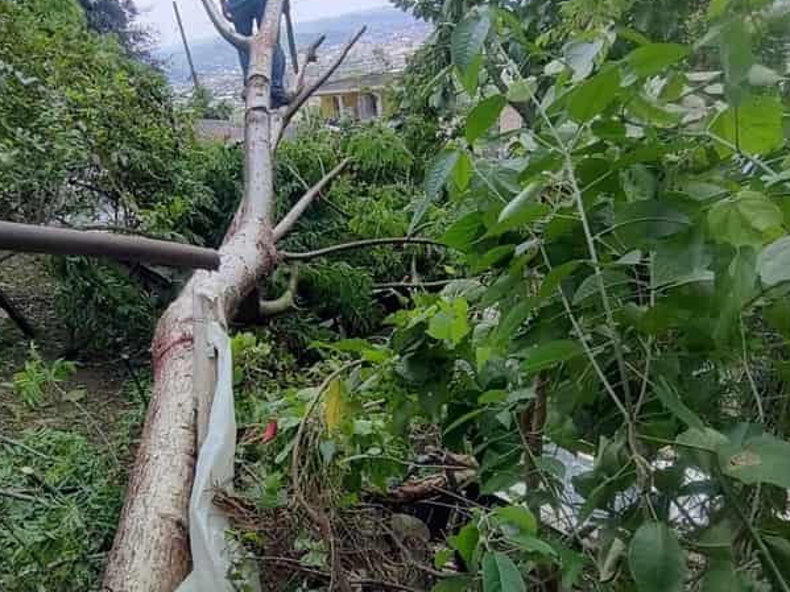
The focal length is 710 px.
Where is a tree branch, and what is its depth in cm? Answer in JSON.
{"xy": [362, 245], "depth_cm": 343.9}
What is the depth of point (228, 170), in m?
4.045
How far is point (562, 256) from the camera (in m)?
1.214
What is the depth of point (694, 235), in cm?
112.0
